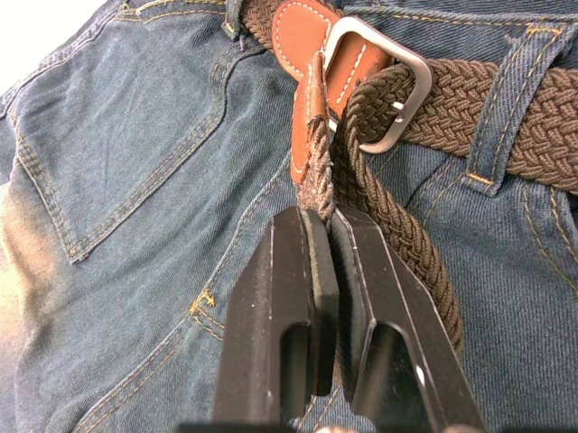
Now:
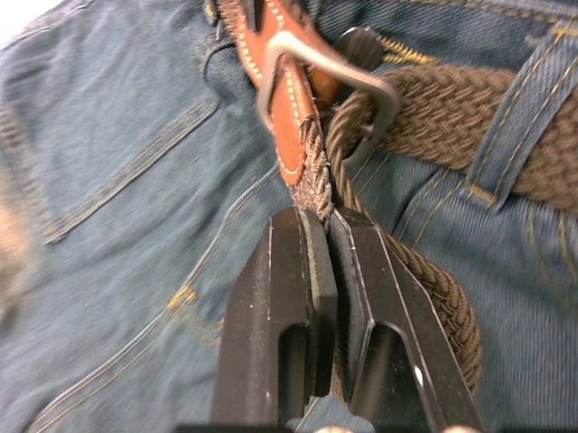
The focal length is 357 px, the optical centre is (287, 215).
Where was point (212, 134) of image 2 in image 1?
[217, 147]
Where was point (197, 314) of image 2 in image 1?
[217, 317]
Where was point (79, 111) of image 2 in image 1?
[94, 136]
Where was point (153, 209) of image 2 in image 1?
[170, 222]
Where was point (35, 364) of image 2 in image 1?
[70, 378]
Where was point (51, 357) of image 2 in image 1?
[84, 370]
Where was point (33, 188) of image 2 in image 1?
[57, 211]
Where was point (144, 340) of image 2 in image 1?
[170, 346]
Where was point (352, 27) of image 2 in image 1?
moved
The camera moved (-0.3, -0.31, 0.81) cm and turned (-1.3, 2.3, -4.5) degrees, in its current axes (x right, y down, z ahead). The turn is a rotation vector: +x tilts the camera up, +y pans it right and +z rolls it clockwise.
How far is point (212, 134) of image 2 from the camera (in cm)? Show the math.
Match in image 1: (217, 147)
Lens distortion: small
Corrected for the turn = (217, 147) rotated by (1.3, -2.3, 4.5) degrees = (208, 132)
Parallax in x = 208 - 212 = -4 px, too small to triangulate
Estimated depth ≈ 18.1 cm
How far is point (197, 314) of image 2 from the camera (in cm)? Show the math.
Match in image 1: (217, 317)
Lens distortion: small
Corrected for the turn = (217, 317) rotated by (1.3, -2.3, 4.5) degrees = (195, 303)
Parallax in y = 303 - 314 = -11 px
Pixels from centre = 303 - 215 = 88 px
Depth = (focal length · move down - pixels from centre · move ahead) / parallax = (357 · (-0.31) - 88 · 0.81) / (-11) = (-110.67 - 71.28) / (-11) = -181.95 / (-11) = 16.5 cm
